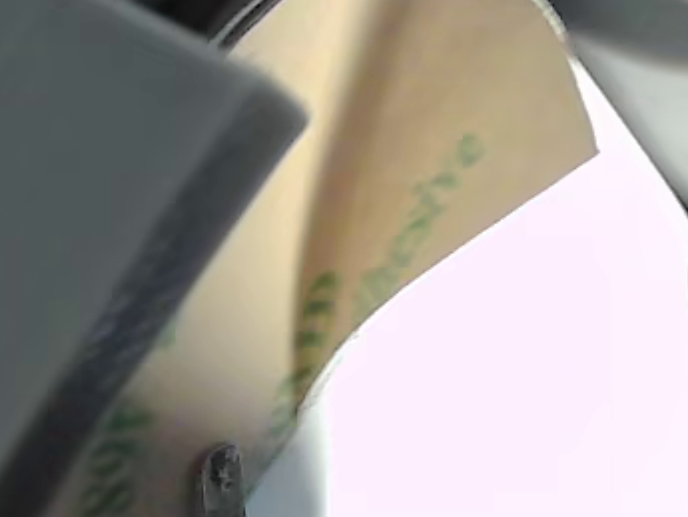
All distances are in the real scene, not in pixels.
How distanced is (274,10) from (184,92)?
0.018m

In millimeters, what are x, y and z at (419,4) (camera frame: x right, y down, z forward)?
(6, -19, 103)

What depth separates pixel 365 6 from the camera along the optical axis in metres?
0.099

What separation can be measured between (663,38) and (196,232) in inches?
2.28

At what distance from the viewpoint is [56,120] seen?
8.1 centimetres

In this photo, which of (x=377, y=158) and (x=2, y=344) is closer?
(x=2, y=344)

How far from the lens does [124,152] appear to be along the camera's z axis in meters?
0.077

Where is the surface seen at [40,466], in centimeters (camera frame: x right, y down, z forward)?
(-1.7, 1.1, 7.5)

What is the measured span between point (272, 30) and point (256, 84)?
19 millimetres

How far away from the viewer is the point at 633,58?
0.391 feet

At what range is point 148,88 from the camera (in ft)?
0.258

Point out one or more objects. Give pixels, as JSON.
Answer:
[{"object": "film", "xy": [373, 152]}]

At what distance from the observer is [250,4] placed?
0.093 meters

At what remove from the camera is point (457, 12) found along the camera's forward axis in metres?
0.106

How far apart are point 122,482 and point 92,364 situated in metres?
0.031

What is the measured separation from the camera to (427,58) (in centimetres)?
10.6
